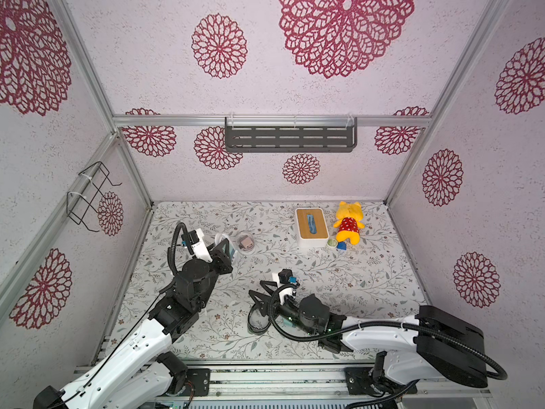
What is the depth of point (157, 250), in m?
1.068
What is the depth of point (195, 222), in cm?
116.6
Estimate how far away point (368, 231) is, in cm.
112.7
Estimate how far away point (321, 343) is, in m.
0.624
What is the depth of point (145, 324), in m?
0.512
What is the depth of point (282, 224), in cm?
115.6
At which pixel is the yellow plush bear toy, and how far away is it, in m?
(349, 215), 1.090 m
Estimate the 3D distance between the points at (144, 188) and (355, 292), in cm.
102.7
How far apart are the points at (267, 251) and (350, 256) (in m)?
0.340
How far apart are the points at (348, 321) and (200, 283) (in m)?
0.359
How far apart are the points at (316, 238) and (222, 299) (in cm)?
44.5
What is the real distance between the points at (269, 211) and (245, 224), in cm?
14.1
